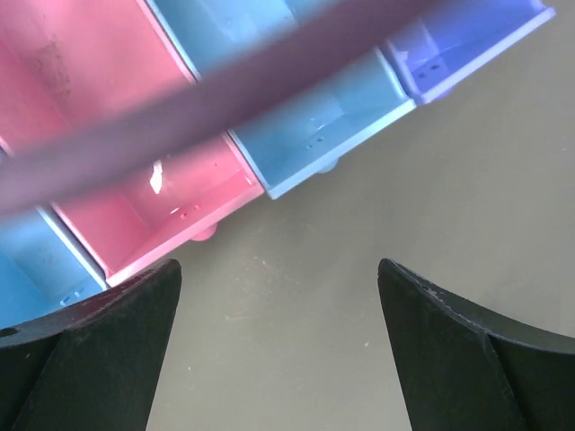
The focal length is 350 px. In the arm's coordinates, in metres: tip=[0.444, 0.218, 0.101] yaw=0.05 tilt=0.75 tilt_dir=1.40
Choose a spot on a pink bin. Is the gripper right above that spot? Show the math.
Pink bin: pixel (83, 60)
Going straight down, the gripper lands at: (255, 232)
Offset right in the image ≈ -0.093 m
Offset up in the image ≈ 0.098 m
Image right, in the arm's axes = (cos(yaw), sin(yaw)) = (cos(0.05), sin(0.05)) = (0.999, 0.050)
Image up, in the arm's axes = (-sin(yaw), cos(yaw)) = (-0.050, 0.999)
Move = offset right × image right + offset up × image up = -0.093 × (0.999, 0.050) + 0.098 × (-0.050, 0.999) = (-0.098, 0.093) m
New position = tip + move = (0.444, 0.218) + (-0.098, 0.093) = (0.346, 0.311) m
Length of the move = √((-0.098)² + 0.093²) = 0.135 m
Lined up (within 0.02 m)? 0.135 ≥ 0.02, so no
